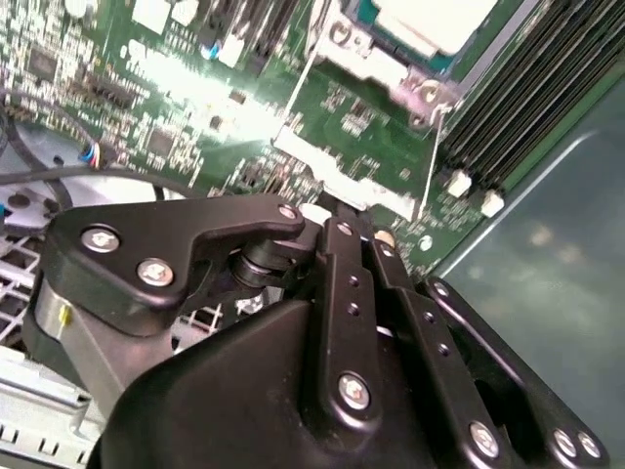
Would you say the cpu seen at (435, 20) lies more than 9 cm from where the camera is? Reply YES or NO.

YES

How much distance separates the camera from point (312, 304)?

About 8.9 cm

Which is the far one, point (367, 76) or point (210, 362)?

Point (367, 76)

